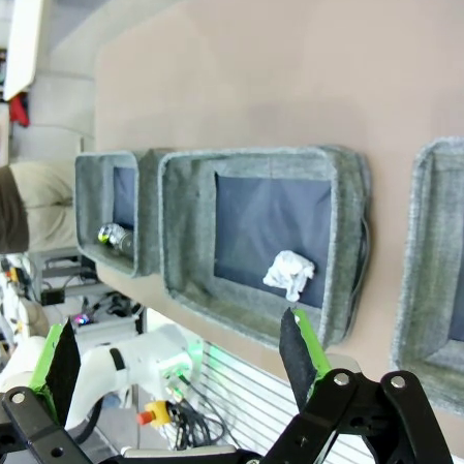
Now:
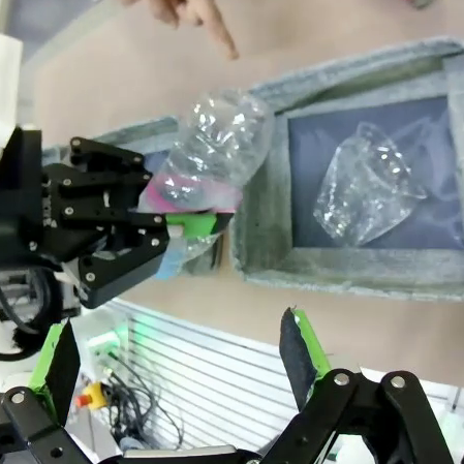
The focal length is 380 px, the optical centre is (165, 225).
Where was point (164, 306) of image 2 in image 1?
[265, 362]
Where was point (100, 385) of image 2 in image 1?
[165, 404]
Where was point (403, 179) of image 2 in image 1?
out of view
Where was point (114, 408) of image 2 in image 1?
[180, 429]
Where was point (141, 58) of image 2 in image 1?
[244, 49]
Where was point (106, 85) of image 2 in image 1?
[194, 77]
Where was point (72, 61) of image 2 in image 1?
[145, 41]
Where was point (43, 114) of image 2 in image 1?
[107, 101]
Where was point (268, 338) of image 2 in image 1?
hidden
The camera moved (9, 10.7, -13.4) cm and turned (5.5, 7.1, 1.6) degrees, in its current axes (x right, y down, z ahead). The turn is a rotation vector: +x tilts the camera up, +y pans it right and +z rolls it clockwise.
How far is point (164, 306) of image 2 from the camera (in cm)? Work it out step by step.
Same point in image 1: (265, 362)
Lens distortion: too large to triangulate
Depth by eye ≈ 64.0 cm
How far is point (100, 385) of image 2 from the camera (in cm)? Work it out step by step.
Same point in image 1: (165, 404)
Lens distortion: too large to triangulate
Depth by eye ≈ 103.4 cm
